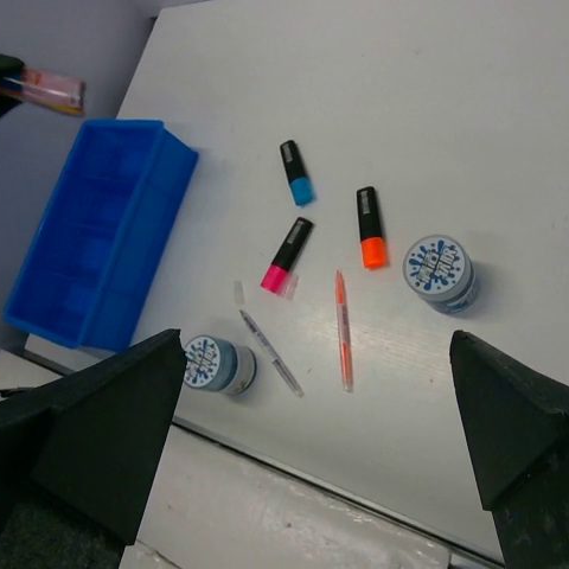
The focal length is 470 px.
In which direction and by how much should the end effector translate sideways to align with the orange highlighter? [millimetres] Say it as you would aloud.
right by forty-seven millimetres
how far ahead of the gripper tips is the orange highlighter along its axis
[millimetres] Say it as you would aloud.
three hundred twenty-five millimetres
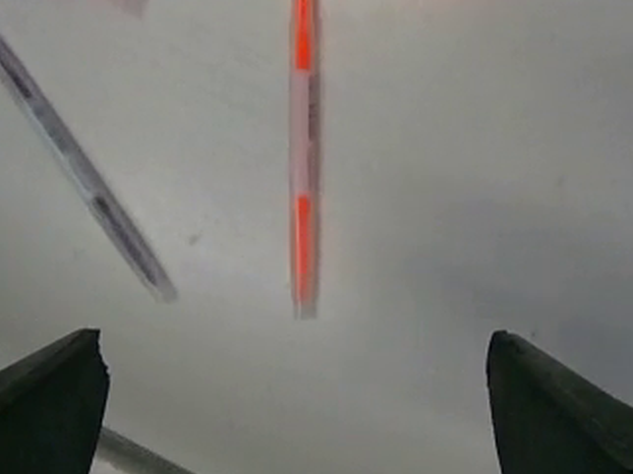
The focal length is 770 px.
In which direction and by how much should the end effector translate sideways to align with the thin grey pen located at (67, 152)? [millimetres] Say it as you would aloud.
left by one hundred four millimetres
how far ahead of the gripper tips is the orange pen located at (303, 130) along its axis
[millimetres] Say it as you would aloud.
one hundred forty-nine millimetres
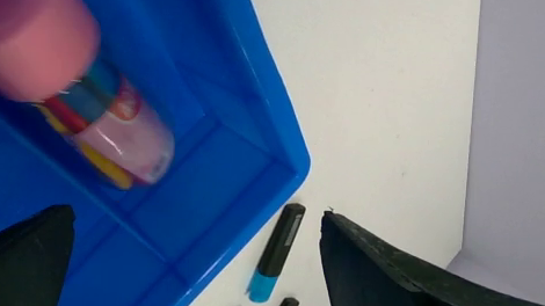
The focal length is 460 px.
In which direction and by how much should the end effector translate sideways to align with the pink cylinder located at (15, 13)? [millimetres] Say it as you would aloud.
left by fifty-nine millimetres
how far ahead of the gripper tips is the pink cylinder located at (15, 13) along its axis
[millimetres] Say it as you would aloud.
fifty-one millimetres
